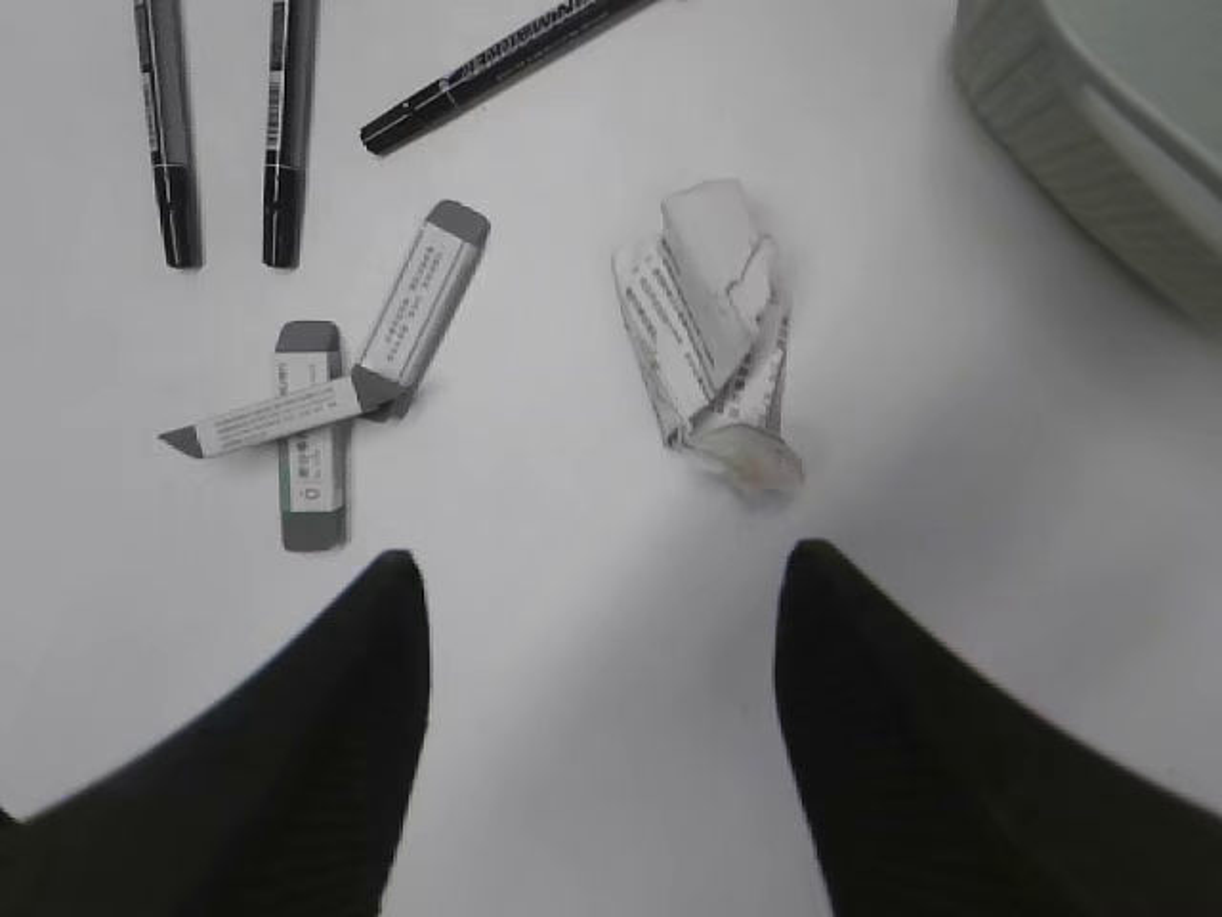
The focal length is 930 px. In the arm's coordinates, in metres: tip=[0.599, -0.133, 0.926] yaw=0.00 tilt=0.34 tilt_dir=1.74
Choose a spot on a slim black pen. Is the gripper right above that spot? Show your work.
Slim black pen: at (172, 148)
Going straight down, the gripper lands at: (626, 460)
Offset right in the picture ≈ -0.128 m
Offset up in the picture ≈ 0.089 m
Picture right, in the arm's axes = (cos(yaw), sin(yaw)) = (cos(0.00), sin(0.00)) = (1.000, 0.000)
Picture up, in the arm's axes = (-sin(yaw), cos(yaw)) = (0.000, 1.000)
Move = offset right × picture right + offset up × picture up = -0.128 × (1.000, 0.000) + 0.089 × (0.000, 1.000) = (-0.128, 0.089) m
New position = tip + move = (0.599, -0.133) + (-0.128, 0.089) = (0.471, -0.044) m
Distance to move = √((-0.128)² + 0.089²) = 0.156 m
Lined up (within 0.02 m)? 0.156 ≥ 0.02, so no
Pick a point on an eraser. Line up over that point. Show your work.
Eraser: at (308, 362)
Going straight down, the gripper lands at: (626, 460)
Offset right in the picture ≈ -0.089 m
Offset up in the picture ≈ 0.029 m
Picture right, in the arm's axes = (cos(yaw), sin(yaw)) = (cos(0.00), sin(0.00)) = (1.000, 0.000)
Picture up, in the arm's axes = (-sin(yaw), cos(yaw)) = (0.000, 1.000)
Move = offset right × picture right + offset up × picture up = -0.089 × (1.000, 0.000) + 0.029 × (0.000, 1.000) = (-0.089, 0.029) m
New position = tip + move = (0.599, -0.133) + (-0.089, 0.029) = (0.510, -0.104) m
Distance to move = √((-0.089)² + 0.029²) = 0.094 m
Lined up to begin with (within 0.02 m)? 0.094 ≥ 0.02, so no
